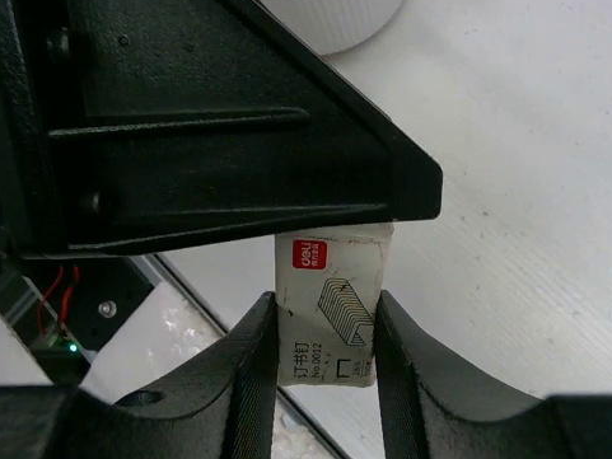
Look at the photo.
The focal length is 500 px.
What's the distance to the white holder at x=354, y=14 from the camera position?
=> about 34.8cm
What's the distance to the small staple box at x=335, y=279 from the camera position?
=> about 13.2cm
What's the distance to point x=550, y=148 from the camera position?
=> about 34.4cm
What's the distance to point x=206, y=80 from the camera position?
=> about 10.2cm
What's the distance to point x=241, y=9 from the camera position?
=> about 9.7cm
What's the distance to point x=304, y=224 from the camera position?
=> about 11.0cm
